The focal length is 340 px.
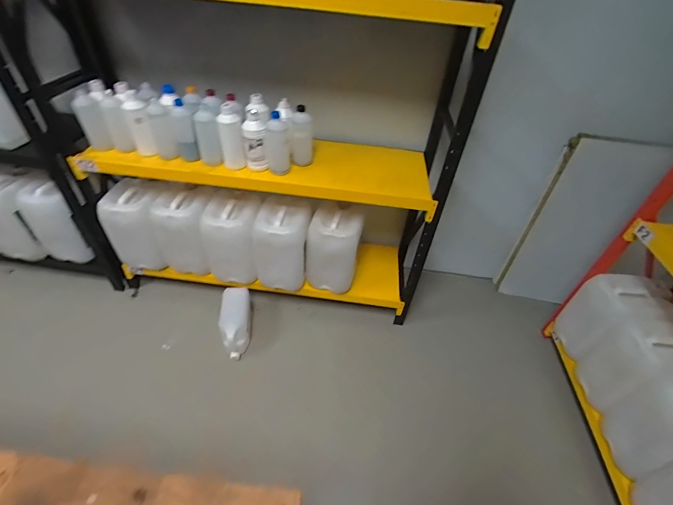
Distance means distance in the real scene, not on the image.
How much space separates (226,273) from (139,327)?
65.7 centimetres

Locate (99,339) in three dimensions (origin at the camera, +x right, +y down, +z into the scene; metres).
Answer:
(-1.313, 0.484, 1.890)

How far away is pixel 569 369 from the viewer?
1628 millimetres

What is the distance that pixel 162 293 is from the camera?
191.4 cm

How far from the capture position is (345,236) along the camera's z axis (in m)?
1.45

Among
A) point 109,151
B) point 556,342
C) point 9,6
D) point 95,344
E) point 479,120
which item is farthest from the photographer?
point 95,344

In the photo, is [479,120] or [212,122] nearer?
[212,122]

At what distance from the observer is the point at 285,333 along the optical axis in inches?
69.34

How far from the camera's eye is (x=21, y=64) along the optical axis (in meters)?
1.12

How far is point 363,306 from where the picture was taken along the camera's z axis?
179.5 centimetres

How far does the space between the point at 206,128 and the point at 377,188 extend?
71.8 cm

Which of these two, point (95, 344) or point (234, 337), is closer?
point (234, 337)

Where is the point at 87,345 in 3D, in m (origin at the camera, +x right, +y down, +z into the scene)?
(-1.383, 0.517, 1.891)

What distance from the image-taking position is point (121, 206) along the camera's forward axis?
1.49 metres

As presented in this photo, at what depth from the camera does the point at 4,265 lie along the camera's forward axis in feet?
6.15

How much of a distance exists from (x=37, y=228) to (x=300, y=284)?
4.104 ft

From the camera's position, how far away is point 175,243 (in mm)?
1569

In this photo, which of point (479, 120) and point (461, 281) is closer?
point (479, 120)

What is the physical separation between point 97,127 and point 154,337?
109.7 cm

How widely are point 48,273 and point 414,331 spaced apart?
6.679ft

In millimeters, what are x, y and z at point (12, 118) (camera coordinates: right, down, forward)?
(-1226, -506, 1271)

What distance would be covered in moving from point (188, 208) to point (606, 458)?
2003 mm

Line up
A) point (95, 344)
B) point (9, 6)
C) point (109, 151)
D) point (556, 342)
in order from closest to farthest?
point (9, 6) < point (109, 151) < point (556, 342) < point (95, 344)
